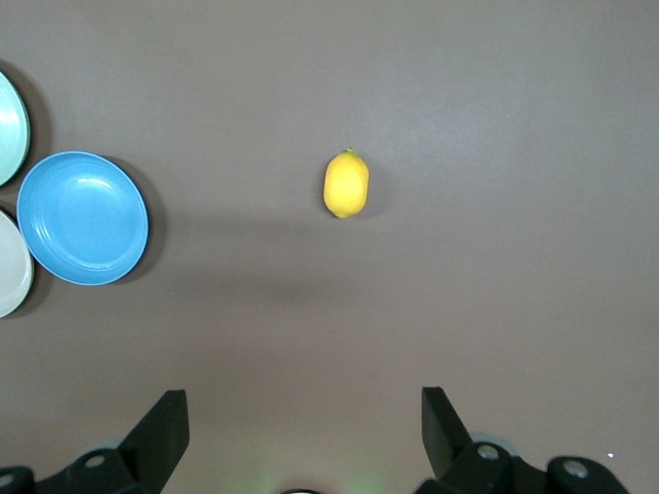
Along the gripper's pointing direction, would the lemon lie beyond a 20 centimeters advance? Yes
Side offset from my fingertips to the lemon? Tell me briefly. Should be 3.2 centimeters to the right.
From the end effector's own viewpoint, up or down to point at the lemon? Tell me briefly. Shift up.
